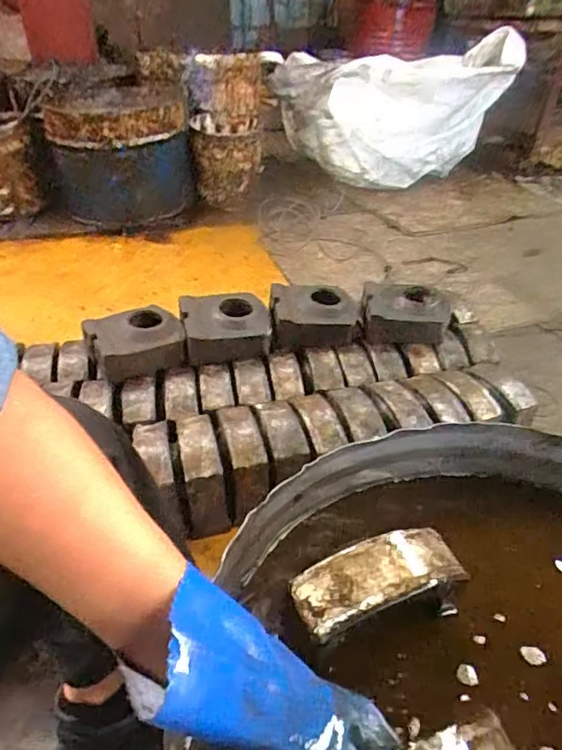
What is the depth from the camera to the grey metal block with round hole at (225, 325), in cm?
113.4
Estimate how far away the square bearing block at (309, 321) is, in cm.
119.9
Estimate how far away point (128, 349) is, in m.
1.039
